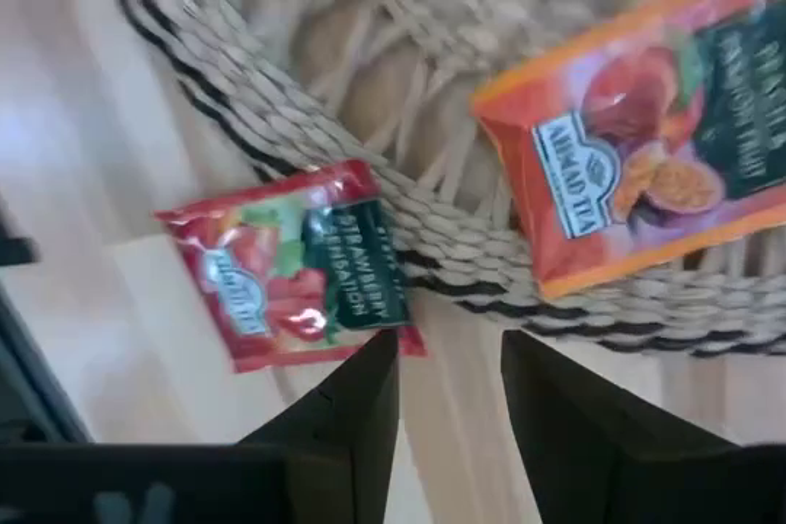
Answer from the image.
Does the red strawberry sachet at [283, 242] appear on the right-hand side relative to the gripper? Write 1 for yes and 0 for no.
0
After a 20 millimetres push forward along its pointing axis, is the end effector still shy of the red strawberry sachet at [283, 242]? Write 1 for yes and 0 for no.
1
